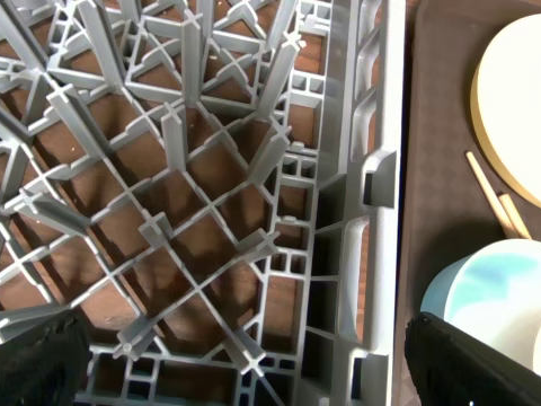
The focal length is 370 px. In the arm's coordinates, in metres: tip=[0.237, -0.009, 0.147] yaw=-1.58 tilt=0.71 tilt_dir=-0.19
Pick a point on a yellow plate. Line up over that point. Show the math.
Yellow plate: at (537, 80)
Spot straight below the gripper: (207, 310)
Gap right in the image ~ 0.279 m
Gap up in the image ~ 0.192 m
Image right, in the arm's axes = (cos(yaw), sin(yaw)) = (cos(-1.58), sin(-1.58)) = (-0.009, -1.000)
Image up, in the arm's axes = (-sin(yaw), cos(yaw)) = (1.000, -0.009)
Move = gap right * image right + gap up * image up = 0.279 * (-0.009, -1.000) + 0.192 * (1.000, -0.009) = (0.189, -0.281) m
Goal = tip + move = (0.237, -0.009) + (0.189, -0.281) = (0.426, -0.290) m
Length of the move = sqrt(0.189**2 + (-0.281)**2) = 0.339 m
Lined up to begin with (within 0.02 m)? 0.339 >= 0.02, so no
